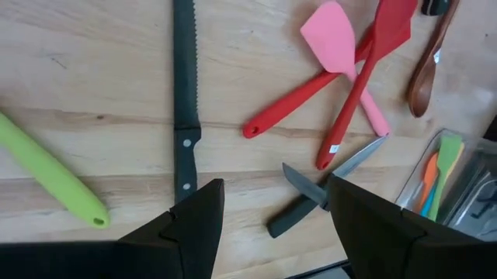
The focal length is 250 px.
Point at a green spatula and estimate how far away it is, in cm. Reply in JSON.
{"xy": [46, 174], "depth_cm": 16.2}
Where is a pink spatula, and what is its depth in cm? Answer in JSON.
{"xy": [341, 53], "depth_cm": 21.6}
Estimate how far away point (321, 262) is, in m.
0.39
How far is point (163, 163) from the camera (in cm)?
19.9
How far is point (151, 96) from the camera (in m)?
0.17
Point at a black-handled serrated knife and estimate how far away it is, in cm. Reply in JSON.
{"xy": [184, 116], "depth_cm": 18.5}
